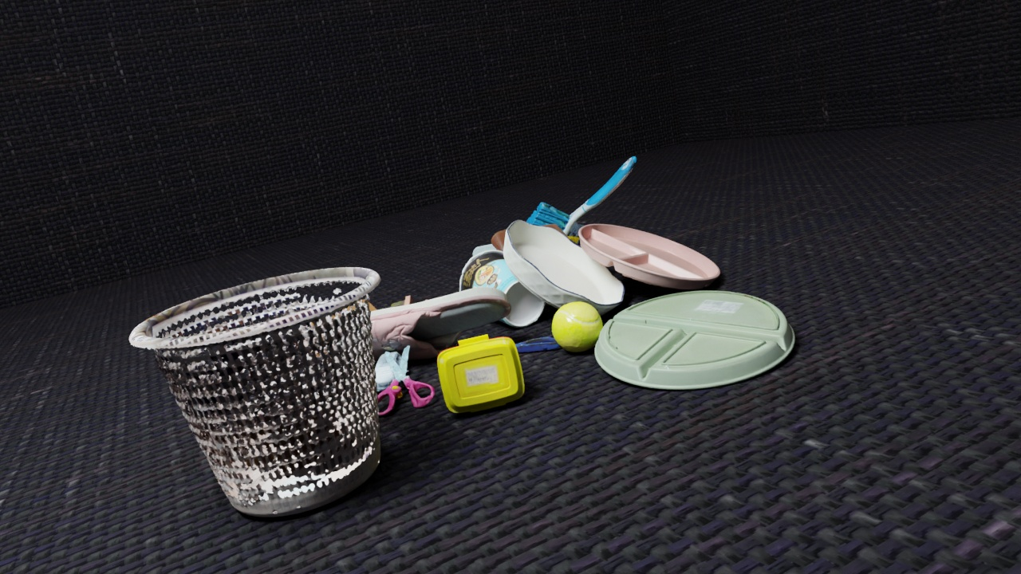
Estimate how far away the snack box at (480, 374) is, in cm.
83.8
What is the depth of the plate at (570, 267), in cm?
109.7
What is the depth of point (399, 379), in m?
0.901
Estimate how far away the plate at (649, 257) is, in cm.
115.8
